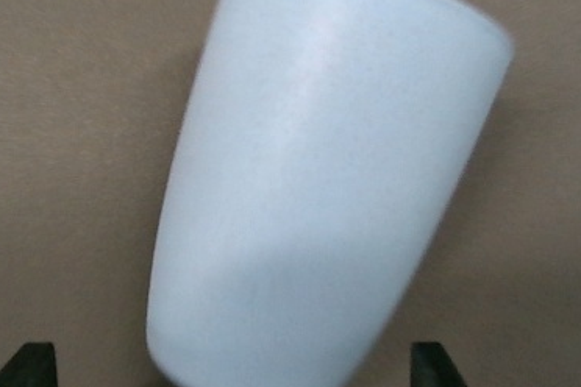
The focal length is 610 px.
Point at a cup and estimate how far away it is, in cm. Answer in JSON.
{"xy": [320, 213], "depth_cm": 13.0}
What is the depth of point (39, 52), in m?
0.196
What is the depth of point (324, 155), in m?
0.127
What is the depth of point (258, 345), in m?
0.137
